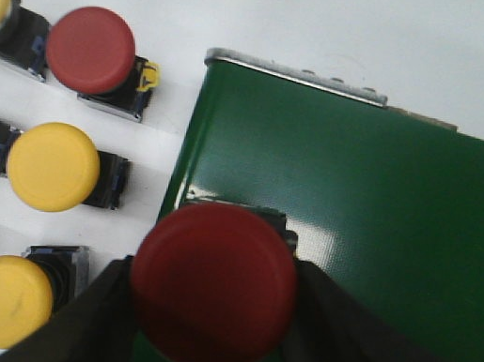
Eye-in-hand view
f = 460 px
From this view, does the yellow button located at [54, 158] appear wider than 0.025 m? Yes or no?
yes
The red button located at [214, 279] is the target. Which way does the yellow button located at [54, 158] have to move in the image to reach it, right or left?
right
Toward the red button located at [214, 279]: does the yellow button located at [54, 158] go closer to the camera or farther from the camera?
closer
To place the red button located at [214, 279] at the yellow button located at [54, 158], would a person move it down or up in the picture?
up
